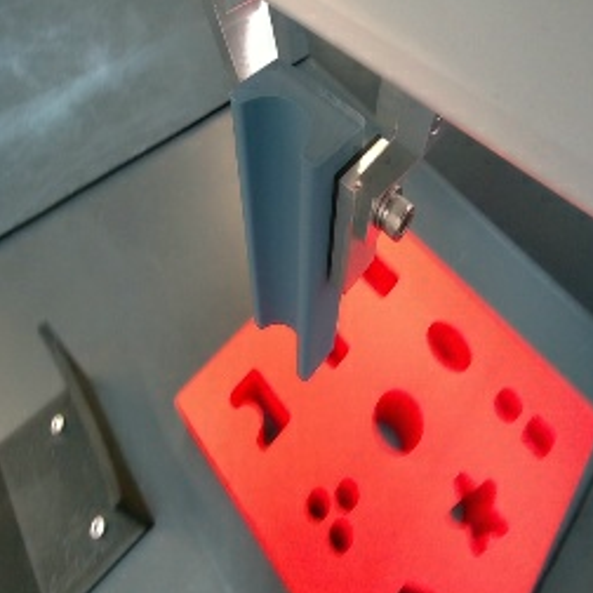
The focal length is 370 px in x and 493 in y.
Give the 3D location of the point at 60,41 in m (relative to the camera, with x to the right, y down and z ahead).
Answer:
(-0.257, -0.208, 0.390)

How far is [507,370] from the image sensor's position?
0.292 m

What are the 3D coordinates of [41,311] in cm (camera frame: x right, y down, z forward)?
(-24.7, 1.1, 34.7)

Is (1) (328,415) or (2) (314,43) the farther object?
(2) (314,43)

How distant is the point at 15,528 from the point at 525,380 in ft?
1.299

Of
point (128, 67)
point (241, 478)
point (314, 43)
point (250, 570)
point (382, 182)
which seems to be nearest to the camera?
point (382, 182)

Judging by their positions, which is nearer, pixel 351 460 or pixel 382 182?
pixel 382 182

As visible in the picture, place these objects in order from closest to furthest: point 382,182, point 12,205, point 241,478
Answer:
point 382,182
point 241,478
point 12,205

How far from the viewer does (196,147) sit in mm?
451

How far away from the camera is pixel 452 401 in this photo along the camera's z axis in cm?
27.9

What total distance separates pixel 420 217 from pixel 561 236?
0.138 metres

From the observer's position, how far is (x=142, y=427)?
1.010 ft

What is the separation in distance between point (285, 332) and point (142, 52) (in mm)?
325

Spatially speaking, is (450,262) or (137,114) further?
(137,114)

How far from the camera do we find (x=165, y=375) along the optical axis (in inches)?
12.92

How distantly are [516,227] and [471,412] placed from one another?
208 millimetres

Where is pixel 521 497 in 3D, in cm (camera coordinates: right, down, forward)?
(15.4, 10.4, 25.3)

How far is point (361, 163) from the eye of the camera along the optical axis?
108mm

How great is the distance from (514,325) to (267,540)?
0.945 feet

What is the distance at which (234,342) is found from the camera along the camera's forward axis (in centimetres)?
29.0

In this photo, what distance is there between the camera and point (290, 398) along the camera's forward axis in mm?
273

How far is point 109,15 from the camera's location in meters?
0.411

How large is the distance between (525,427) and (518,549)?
6.7 cm
